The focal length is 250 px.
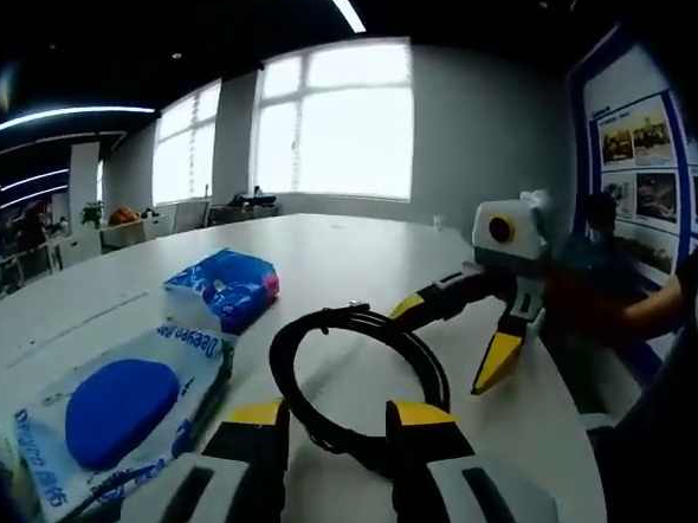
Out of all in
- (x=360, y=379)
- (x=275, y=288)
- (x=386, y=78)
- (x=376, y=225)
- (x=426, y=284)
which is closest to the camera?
(x=360, y=379)

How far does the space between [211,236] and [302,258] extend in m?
0.494

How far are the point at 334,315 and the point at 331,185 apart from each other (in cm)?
257.8

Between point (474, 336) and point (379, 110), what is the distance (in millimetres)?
2599

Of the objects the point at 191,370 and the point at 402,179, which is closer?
the point at 191,370

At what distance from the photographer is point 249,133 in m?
2.747

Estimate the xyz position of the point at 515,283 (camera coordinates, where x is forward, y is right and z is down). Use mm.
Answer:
(200, 158, 17)

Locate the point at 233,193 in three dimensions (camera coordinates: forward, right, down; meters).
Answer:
(2.998, -1.519, -0.931)

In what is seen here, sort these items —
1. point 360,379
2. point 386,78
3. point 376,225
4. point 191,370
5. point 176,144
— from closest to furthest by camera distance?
point 191,370, point 360,379, point 376,225, point 386,78, point 176,144

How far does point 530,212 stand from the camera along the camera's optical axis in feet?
0.577

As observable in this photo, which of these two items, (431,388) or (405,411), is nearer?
(405,411)

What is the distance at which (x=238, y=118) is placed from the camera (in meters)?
2.757

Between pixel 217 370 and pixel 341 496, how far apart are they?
4.77 inches

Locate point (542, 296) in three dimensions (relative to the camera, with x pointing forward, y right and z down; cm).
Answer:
(17.8, 17.9, 2.7)

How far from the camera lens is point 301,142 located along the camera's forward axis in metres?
2.635

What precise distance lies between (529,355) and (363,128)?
2.615m

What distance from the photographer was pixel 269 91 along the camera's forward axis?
2633 millimetres

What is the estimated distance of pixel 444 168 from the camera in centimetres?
206.0

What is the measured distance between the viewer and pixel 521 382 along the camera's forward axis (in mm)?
178

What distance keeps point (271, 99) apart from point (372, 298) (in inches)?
130.48

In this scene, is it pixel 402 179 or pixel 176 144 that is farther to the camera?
pixel 176 144

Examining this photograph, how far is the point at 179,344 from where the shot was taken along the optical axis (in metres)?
0.171

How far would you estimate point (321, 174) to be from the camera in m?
2.634
